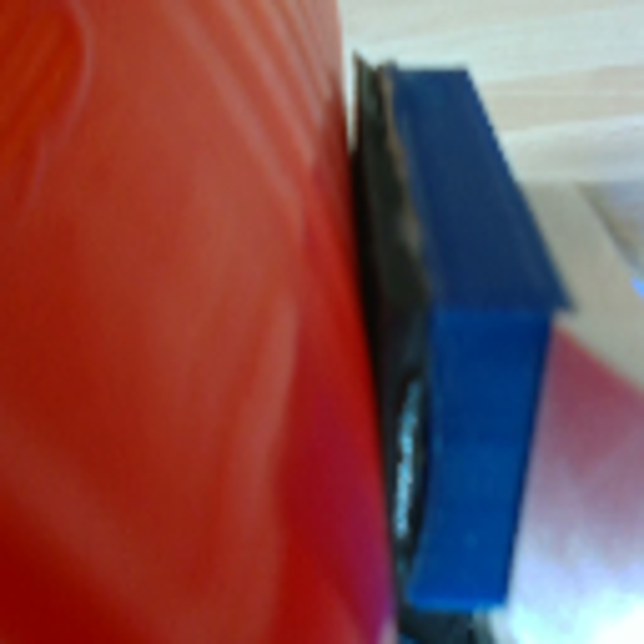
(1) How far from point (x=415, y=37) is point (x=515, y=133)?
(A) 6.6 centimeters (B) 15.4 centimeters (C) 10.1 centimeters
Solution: C
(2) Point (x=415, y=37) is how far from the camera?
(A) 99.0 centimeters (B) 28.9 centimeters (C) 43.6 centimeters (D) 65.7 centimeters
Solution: C
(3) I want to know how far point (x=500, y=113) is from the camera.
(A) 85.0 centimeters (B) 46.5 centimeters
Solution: B
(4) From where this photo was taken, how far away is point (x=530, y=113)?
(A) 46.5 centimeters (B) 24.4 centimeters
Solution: A
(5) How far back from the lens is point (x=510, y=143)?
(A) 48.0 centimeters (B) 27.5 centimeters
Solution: A
